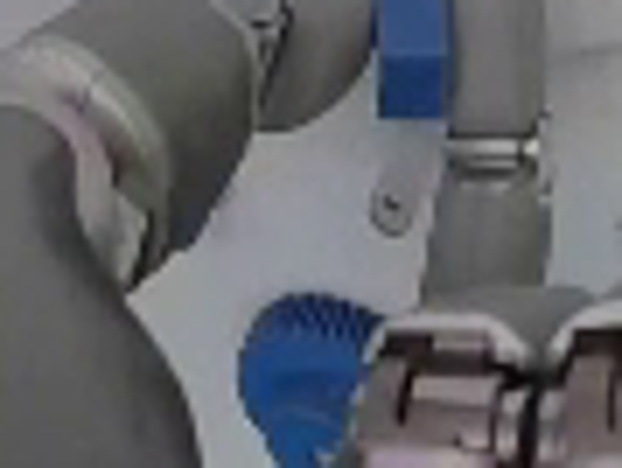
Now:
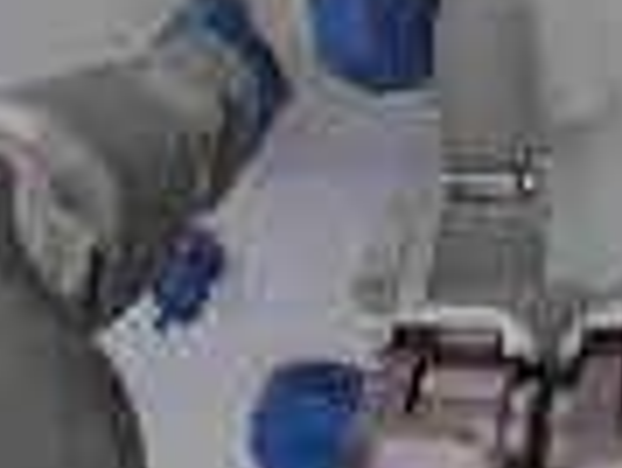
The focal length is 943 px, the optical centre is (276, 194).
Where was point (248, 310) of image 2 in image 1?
[243, 238]
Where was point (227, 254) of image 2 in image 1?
[226, 179]
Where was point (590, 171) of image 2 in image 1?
[614, 97]
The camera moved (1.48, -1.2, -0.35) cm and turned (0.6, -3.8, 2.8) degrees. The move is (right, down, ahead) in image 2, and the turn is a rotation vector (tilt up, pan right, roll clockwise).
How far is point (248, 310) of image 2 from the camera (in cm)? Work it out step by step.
In image 1: (243, 238)
Lens distortion: too large to triangulate
Depth ≈ 23.7 cm
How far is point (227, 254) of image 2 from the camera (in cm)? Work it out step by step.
In image 1: (226, 179)
Lens distortion: too large to triangulate
Depth ≈ 22.7 cm
